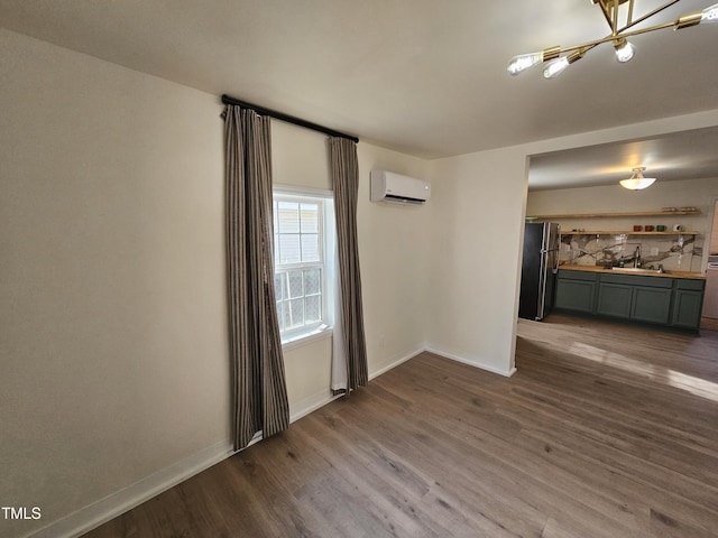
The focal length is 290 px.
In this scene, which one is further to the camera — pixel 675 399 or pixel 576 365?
pixel 576 365

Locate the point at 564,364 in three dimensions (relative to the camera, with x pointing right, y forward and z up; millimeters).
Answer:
(2435, 3414, -1135)

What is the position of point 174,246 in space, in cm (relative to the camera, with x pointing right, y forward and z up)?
(-111, 174, 14)

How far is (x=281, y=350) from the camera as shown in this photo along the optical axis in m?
2.15

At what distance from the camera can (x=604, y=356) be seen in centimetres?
362

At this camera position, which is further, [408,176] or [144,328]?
[408,176]

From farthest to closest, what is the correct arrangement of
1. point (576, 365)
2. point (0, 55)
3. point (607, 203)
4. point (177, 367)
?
point (607, 203), point (576, 365), point (177, 367), point (0, 55)

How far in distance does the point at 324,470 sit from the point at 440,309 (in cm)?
235

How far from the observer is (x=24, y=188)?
1.31 metres

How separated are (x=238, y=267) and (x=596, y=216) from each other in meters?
6.41

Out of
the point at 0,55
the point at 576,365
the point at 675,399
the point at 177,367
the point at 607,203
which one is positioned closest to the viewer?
the point at 0,55

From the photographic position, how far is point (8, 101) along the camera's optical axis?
1.25 m

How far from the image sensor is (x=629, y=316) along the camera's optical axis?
483cm

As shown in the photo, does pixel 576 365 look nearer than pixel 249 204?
No

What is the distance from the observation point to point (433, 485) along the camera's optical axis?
1.79 m

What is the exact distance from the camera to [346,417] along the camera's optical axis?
2461 millimetres

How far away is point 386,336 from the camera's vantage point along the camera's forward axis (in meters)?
3.29

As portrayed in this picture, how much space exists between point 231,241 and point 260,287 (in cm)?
36

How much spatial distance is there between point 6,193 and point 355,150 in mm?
2178

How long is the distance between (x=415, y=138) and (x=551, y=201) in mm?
4781

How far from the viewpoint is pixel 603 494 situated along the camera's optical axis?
1.71m

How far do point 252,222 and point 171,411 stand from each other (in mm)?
1284

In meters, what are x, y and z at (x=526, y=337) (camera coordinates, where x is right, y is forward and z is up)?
(2.49, 4.28, -1.02)
